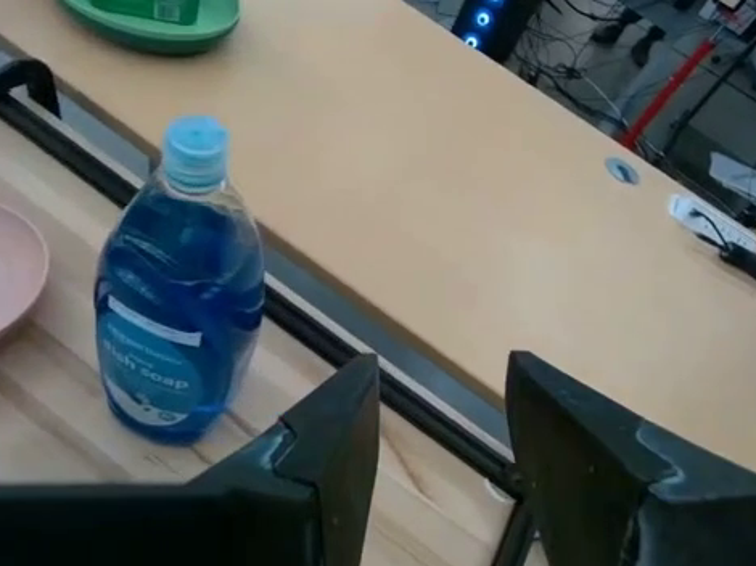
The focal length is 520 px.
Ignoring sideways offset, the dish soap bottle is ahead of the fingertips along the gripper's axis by 0.168 m.
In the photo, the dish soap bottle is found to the left of the gripper.
